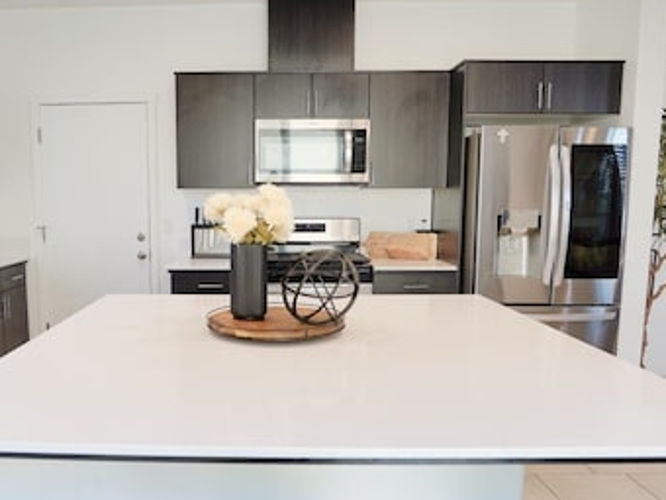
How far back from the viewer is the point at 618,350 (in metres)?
3.94

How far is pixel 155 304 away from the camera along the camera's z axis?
2.23 metres

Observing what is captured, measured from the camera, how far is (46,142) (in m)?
4.04

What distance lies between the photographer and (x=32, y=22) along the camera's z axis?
3.99m

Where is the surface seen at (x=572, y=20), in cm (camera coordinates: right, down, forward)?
(164, -160, 445)

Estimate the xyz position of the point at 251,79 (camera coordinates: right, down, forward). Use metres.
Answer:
(-0.56, -1.14, 3.88)

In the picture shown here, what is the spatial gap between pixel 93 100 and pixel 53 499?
341 cm

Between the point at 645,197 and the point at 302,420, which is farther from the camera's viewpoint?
the point at 645,197

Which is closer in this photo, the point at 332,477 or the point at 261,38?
the point at 332,477

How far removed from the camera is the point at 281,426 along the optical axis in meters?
1.08

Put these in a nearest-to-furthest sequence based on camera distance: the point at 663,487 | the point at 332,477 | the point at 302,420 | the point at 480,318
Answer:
the point at 302,420
the point at 332,477
the point at 480,318
the point at 663,487

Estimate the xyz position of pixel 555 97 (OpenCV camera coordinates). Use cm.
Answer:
(136, -95, 393)

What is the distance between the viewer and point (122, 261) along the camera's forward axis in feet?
13.7

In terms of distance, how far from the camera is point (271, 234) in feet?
5.78

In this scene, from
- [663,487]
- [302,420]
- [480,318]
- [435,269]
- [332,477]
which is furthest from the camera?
[435,269]

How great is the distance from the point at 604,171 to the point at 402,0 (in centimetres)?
177

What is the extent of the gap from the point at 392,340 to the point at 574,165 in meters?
2.42

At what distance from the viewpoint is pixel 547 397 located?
1.35 meters

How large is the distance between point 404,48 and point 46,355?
3527 mm

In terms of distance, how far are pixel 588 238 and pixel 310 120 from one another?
74.1 inches

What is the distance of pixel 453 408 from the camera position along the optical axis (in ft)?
4.02

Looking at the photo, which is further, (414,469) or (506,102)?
(506,102)

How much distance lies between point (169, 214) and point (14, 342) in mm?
1438
